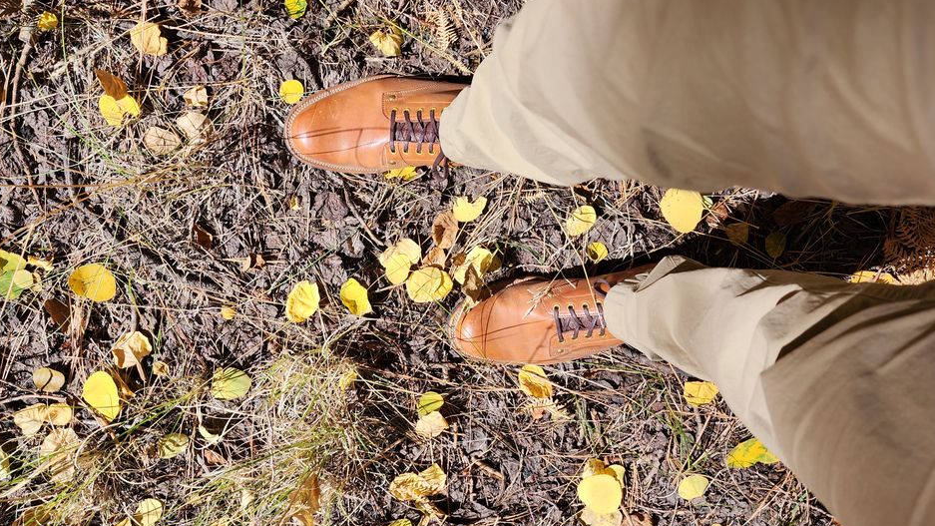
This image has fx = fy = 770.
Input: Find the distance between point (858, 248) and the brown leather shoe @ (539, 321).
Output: ~38.8 centimeters
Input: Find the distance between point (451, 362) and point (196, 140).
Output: ~39.7 centimeters
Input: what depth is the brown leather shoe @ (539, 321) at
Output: ~88.3 centimeters
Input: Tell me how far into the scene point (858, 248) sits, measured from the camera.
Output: ~90.5 centimeters
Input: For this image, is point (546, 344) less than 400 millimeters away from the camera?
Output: No
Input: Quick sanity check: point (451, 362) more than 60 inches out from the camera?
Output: No
